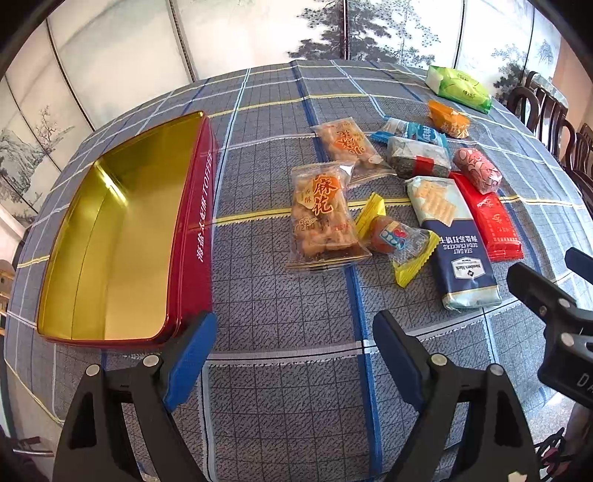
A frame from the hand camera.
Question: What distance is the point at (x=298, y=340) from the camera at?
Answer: 5.2 inches

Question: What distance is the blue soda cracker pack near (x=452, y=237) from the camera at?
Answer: 5.5 inches

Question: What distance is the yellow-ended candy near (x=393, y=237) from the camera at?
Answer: 5.2 inches

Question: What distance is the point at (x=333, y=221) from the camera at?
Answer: 5.8 inches

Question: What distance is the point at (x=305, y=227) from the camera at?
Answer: 6.0 inches

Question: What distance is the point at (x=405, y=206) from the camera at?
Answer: 7.0 inches

